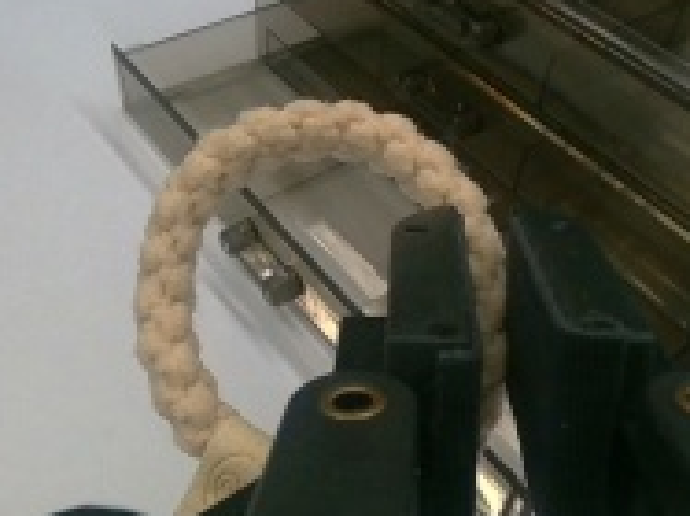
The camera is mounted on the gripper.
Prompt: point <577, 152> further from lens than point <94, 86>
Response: nope

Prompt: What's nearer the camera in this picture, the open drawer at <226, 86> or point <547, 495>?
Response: point <547, 495>

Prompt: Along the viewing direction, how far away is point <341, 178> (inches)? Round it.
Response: 12 inches

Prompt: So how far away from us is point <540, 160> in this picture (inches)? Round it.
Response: 9 inches

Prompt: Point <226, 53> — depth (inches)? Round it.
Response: 13 inches

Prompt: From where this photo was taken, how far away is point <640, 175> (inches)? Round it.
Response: 8 inches

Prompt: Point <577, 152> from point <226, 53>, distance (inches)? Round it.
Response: 7 inches

